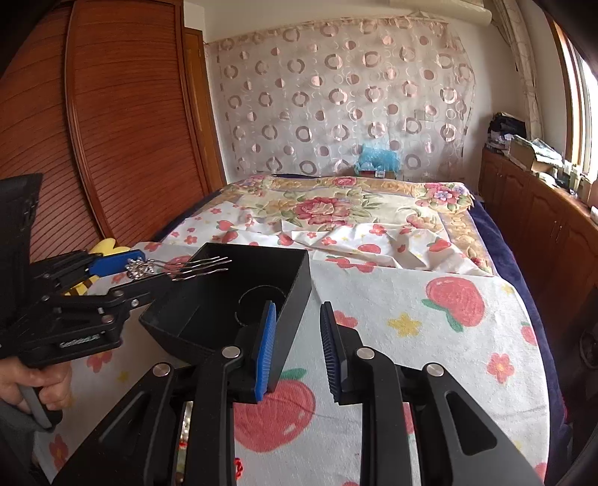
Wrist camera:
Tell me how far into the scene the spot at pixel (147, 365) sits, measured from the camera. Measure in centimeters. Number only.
18.6

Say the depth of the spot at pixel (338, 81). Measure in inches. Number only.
58.0

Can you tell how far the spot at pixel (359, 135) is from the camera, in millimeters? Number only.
1725

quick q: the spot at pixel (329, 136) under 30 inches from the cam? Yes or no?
No.

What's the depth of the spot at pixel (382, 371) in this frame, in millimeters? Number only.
64

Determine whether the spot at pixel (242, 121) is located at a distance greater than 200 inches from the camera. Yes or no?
No.

